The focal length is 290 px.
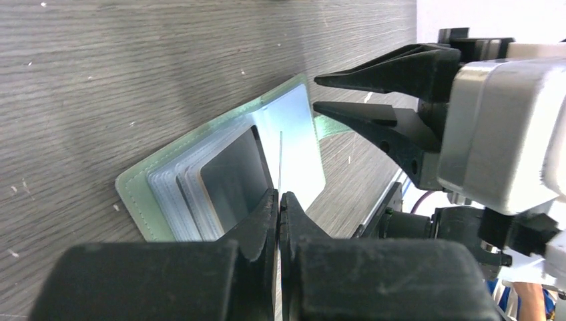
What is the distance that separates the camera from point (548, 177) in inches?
2.99

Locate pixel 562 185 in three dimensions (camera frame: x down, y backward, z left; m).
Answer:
(0.006, -0.076, -0.074)

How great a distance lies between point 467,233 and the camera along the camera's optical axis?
0.342m

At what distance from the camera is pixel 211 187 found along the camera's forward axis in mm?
138

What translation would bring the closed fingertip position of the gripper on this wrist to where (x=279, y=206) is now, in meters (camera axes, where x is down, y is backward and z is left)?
(0.000, 0.031, -0.001)

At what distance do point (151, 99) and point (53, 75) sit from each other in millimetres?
37

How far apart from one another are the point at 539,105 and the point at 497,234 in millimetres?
42

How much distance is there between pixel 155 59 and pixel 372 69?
4.75 inches

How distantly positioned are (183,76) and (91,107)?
4.6 cm

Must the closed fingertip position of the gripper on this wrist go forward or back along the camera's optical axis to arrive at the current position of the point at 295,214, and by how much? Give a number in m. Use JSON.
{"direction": "back", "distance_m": 0.043}

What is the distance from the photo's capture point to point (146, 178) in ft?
0.415

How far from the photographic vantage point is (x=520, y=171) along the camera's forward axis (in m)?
0.076

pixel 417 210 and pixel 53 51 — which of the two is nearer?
pixel 53 51

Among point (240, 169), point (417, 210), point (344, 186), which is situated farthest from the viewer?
point (417, 210)

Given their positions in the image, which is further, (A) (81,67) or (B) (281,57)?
(B) (281,57)

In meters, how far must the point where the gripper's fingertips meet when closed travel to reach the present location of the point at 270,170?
0.039

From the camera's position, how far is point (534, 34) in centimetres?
47.5

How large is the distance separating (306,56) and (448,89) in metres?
0.132

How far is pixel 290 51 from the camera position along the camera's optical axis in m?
0.215

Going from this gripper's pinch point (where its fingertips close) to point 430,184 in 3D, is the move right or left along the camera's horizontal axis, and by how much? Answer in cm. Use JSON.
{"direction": "right", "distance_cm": 7.7}

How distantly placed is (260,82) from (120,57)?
0.297ft

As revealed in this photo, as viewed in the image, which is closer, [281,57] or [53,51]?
[53,51]

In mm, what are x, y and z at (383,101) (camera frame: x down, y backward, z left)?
(-86, -406, -142)

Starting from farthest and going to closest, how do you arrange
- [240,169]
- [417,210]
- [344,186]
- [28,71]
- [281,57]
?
[417,210]
[344,186]
[281,57]
[240,169]
[28,71]

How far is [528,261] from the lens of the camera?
0.993 ft

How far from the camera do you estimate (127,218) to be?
128mm

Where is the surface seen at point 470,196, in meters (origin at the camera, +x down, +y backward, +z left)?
(0.011, -0.090, -0.059)
